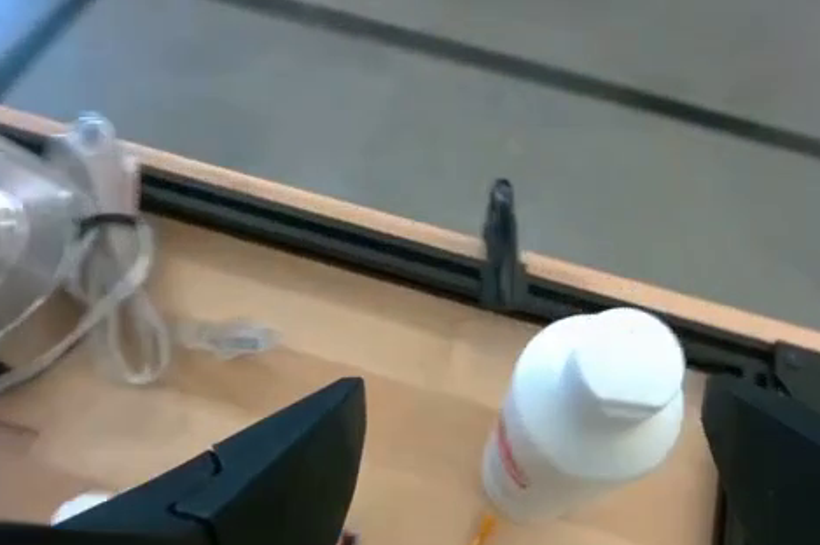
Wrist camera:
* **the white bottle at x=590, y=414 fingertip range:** 1.3 inches
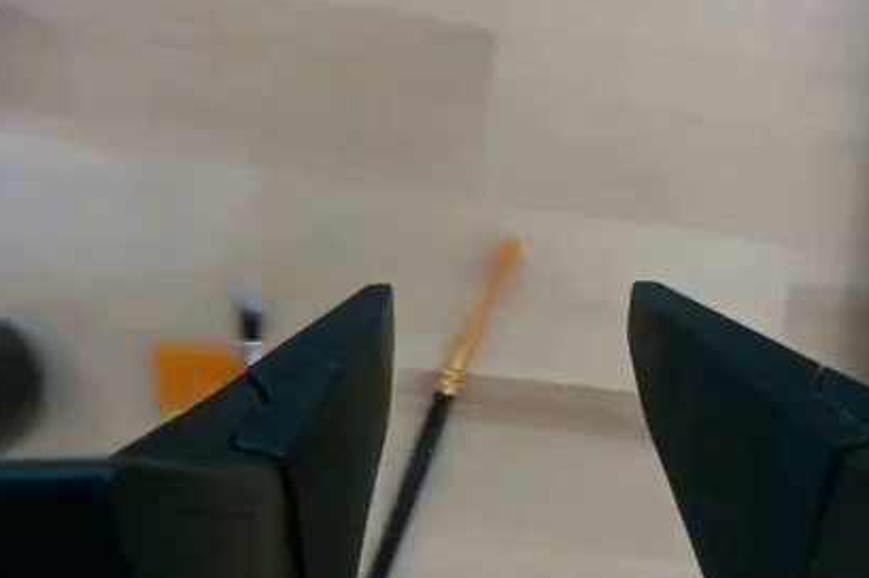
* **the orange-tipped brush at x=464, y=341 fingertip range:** 2.9 inches
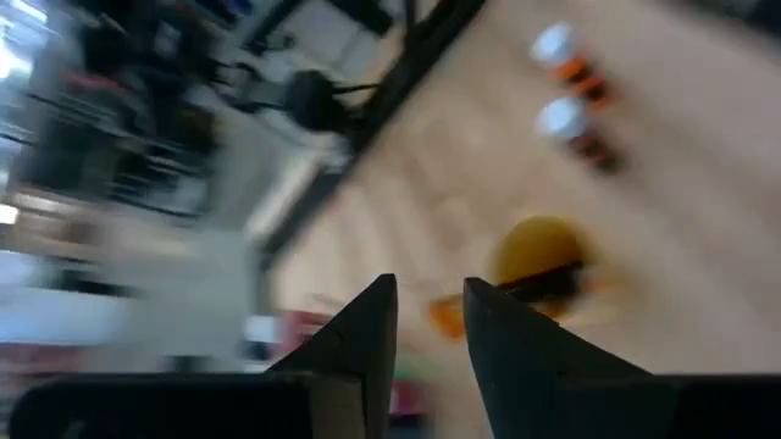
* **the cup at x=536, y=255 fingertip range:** 9.0 inches
